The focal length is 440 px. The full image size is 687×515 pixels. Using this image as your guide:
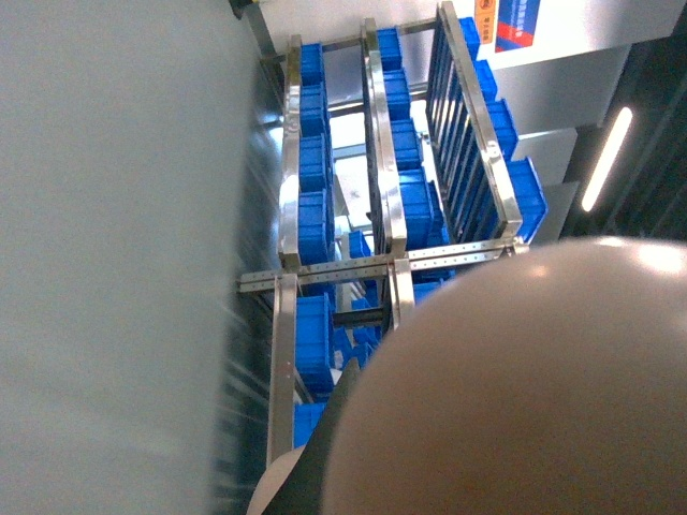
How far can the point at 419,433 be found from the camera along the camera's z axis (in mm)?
61

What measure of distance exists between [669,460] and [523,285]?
28 mm

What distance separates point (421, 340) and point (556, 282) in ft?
0.074

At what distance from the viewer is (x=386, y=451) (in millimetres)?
64

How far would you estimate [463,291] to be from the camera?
72 mm

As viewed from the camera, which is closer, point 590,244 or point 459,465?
point 459,465

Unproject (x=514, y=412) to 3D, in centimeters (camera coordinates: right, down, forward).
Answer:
(2.1, 1.9, 5.7)

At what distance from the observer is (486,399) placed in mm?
59

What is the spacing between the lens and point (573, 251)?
2.75 inches

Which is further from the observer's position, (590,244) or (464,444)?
(590,244)

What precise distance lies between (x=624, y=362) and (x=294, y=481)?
63 millimetres

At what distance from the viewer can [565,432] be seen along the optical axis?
5.5cm

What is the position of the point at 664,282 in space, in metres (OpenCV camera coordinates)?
(0.045, 0.002, 0.062)

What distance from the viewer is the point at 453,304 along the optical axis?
0.071 meters

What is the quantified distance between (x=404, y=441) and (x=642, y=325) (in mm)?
36

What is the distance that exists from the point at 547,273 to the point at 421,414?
0.097 ft

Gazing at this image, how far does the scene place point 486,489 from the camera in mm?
55

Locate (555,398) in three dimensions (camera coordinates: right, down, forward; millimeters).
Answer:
(26, 17, 57)

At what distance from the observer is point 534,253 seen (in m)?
0.074
